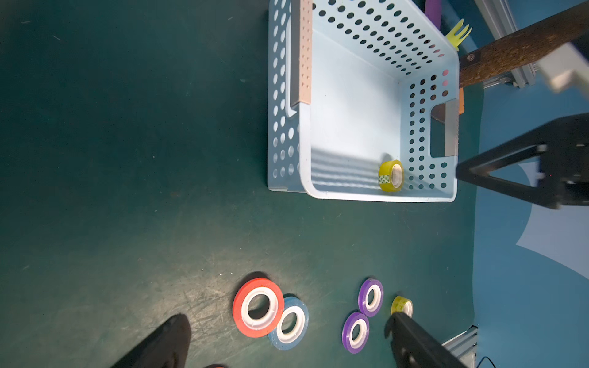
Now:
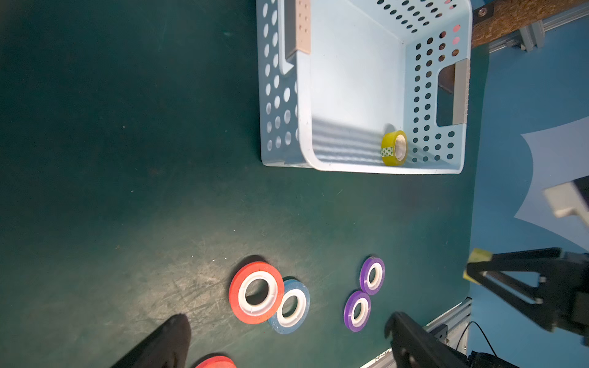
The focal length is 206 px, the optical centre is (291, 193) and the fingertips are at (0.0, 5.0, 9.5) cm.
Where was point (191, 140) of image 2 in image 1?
[207, 168]
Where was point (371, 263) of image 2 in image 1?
[370, 285]
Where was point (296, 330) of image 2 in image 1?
[295, 347]
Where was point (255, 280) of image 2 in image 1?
[257, 296]
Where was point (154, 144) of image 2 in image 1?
[176, 171]
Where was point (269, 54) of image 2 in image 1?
[277, 98]
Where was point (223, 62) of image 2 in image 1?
[238, 103]
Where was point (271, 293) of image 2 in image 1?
[271, 308]
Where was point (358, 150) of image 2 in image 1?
[356, 177]
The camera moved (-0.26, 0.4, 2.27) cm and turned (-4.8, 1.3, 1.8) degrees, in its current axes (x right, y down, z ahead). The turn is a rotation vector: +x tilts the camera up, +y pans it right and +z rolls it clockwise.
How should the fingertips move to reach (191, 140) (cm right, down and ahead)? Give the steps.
In image 1: (207, 168)
Lens distortion: small, but non-square pixels can throw off triangulation
Depth by eye ≈ 16.5 cm
Right of the camera ≈ -8.0 cm
Down from the camera ≈ -4.0 cm
From the fingertips = (right, down, depth) - fingertips = (-8.0, -4.0, 16.5) - (0.0, 5.0, 9.5) = (-8.0, -9.0, 7.0) cm
Would the fingertips close on that exact spot? no
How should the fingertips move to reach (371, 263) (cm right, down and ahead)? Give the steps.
In image 1: (370, 285)
Lens distortion: small
With the camera's turn undone = (370, 285) rotated by (4.8, -1.3, -1.8) degrees = (365, 262)
Shift in x = 365 - 371 = -6 px, too small to triangulate
Depth by eye ≈ 30.8 cm
Right of the camera ≈ 12.0 cm
Down from the camera ≈ 9.8 cm
From the fingertips = (right, down, depth) - fingertips = (12.0, 9.8, 30.8) - (0.0, 5.0, 9.5) = (12.0, 4.8, 21.3) cm
Would the fingertips close on that exact spot? no
